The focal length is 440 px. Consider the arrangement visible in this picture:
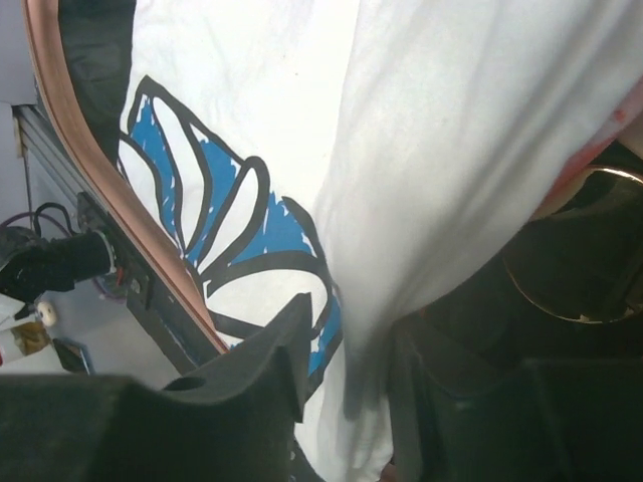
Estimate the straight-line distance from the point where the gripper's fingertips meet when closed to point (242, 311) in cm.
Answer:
9.4

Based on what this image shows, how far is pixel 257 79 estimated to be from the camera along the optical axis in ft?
0.686

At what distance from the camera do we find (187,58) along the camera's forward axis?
0.767 ft

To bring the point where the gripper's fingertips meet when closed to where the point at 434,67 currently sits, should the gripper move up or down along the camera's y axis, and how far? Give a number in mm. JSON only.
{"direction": "up", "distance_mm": 65}

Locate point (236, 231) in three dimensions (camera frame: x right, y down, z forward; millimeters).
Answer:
(-43, -5, 229)

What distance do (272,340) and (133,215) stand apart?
0.241 m

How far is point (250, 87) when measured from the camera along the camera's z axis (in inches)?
8.41

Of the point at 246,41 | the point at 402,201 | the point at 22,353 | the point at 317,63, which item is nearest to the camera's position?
the point at 402,201

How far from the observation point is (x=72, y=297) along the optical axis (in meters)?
0.840

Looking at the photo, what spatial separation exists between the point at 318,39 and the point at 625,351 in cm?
16.6

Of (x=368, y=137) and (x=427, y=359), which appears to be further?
(x=368, y=137)

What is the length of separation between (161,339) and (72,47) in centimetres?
39.1

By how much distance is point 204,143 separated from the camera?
0.239m

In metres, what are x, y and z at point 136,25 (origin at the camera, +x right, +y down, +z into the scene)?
(-0.102, -0.119, 0.248)

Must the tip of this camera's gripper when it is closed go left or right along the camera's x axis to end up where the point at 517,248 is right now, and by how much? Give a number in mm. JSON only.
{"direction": "right", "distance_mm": 62}

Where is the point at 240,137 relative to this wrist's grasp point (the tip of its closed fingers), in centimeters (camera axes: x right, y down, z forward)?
(-4.9, -7.3, 7.4)

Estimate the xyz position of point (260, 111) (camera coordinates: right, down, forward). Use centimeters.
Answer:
(-2.9, -6.2, 21.2)

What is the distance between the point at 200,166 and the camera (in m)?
0.243

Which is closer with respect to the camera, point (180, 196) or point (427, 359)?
point (427, 359)

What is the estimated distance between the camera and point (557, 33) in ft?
0.302

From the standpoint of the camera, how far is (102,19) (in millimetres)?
329

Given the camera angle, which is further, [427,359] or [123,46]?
[123,46]

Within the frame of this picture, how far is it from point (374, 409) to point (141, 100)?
222mm

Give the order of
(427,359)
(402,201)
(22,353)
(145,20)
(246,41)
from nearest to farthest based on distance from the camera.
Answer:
(427,359)
(402,201)
(246,41)
(145,20)
(22,353)

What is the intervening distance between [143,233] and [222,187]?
0.305 feet

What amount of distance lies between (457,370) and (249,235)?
160 millimetres

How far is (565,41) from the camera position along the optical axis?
9.3 centimetres
